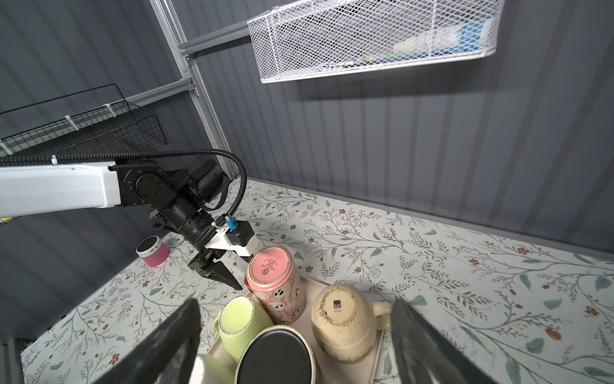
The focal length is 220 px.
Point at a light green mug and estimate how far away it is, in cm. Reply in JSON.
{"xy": [241, 320], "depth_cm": 32.9}
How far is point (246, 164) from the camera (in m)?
0.897
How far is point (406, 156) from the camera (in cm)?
50.0
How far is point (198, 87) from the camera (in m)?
0.776
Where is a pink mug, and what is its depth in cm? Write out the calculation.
Pixel: (271, 277)
Endpoints: (259, 299), (297, 271)
Size in pixels = √((297 - 259)² + (299 - 271)²) = 47 px
Real size ≈ 7.5 cm
Distance from the camera = focal length × real size / size in pixels = 220 × 7.5 / 47 = 35.1 cm
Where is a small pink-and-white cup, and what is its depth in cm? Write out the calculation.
Pixel: (152, 251)
Endpoints: (143, 240), (163, 261)
Size in pixels = √((163 - 143)² + (261 - 240)²) = 29 px
Real size ≈ 8.1 cm
Distance from the camera = focal length × real size / size in pixels = 220 × 8.1 / 29 = 61.4 cm
